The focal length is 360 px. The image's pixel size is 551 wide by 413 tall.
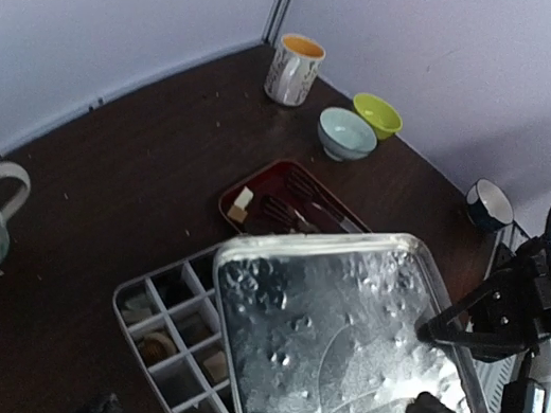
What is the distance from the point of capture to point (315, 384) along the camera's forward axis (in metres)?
0.193

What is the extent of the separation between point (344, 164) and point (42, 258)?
0.507m

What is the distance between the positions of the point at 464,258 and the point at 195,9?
69.3 centimetres

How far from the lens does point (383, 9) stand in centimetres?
67.2

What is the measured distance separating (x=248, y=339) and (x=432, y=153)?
72.4 centimetres

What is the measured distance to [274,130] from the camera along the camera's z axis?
2.070 ft

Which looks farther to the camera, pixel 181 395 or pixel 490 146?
pixel 490 146

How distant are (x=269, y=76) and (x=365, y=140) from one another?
0.723ft

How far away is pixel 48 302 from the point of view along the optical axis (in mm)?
343

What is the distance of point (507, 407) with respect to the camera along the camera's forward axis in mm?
215

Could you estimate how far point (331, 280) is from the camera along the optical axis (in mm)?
237

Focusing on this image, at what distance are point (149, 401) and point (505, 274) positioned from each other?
14.23 inches

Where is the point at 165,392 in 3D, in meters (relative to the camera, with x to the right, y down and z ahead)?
(-0.116, 0.197, 0.331)

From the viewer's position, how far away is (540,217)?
0.660m

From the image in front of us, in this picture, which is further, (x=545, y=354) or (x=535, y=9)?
(x=535, y=9)

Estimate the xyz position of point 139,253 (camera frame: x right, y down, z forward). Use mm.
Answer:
(-169, 57, 417)

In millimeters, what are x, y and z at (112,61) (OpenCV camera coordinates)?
(-277, -255, 540)

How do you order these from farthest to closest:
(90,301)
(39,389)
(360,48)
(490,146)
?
(360,48)
(490,146)
(90,301)
(39,389)

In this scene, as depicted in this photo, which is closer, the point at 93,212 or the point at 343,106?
the point at 93,212

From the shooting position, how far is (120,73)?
573 mm

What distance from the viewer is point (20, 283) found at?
1.122 feet

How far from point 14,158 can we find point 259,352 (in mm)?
479

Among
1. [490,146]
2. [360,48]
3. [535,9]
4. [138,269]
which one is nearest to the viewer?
[138,269]
